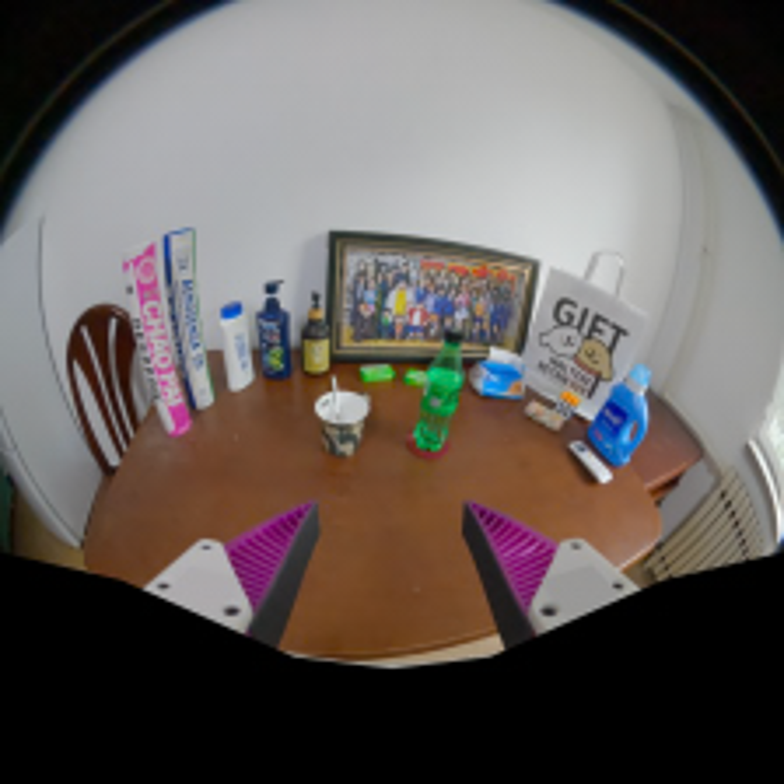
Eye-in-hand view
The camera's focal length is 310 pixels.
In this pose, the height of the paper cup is 0.094 m.
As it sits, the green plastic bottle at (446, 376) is 0.234 m tall.
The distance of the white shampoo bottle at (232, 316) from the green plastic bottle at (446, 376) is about 0.464 m.
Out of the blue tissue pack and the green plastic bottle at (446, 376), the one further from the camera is the blue tissue pack.
